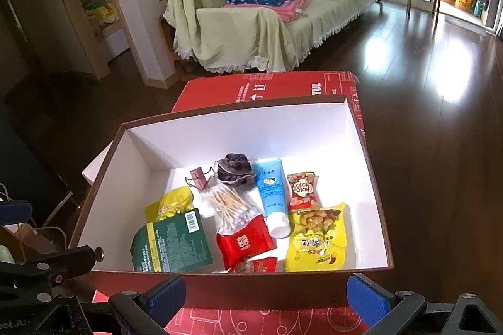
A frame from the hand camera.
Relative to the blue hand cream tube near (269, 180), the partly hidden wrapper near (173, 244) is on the left in the image.
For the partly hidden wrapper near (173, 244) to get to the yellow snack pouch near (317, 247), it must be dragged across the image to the right.
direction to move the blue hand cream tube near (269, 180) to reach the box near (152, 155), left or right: left
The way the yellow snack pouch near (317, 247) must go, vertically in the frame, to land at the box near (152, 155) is up.
